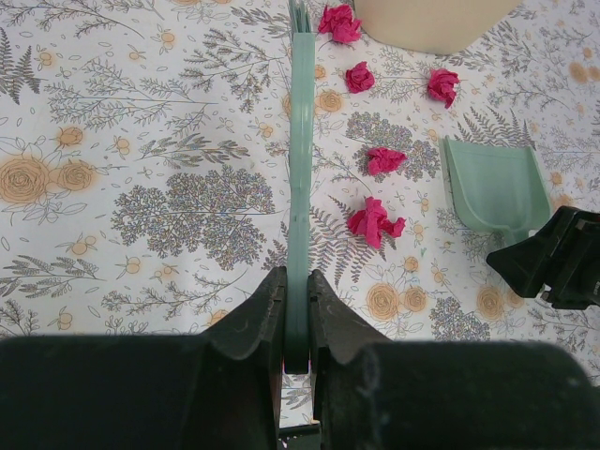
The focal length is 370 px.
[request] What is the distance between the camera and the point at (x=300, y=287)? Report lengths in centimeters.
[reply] 13.3
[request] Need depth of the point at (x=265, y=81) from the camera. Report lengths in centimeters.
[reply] 41.1
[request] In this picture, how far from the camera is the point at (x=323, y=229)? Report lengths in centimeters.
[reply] 39.4
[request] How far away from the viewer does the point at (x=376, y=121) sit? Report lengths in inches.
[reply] 17.5
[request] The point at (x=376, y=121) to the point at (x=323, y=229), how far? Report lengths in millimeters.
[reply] 156
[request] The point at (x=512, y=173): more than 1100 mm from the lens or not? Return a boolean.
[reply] false
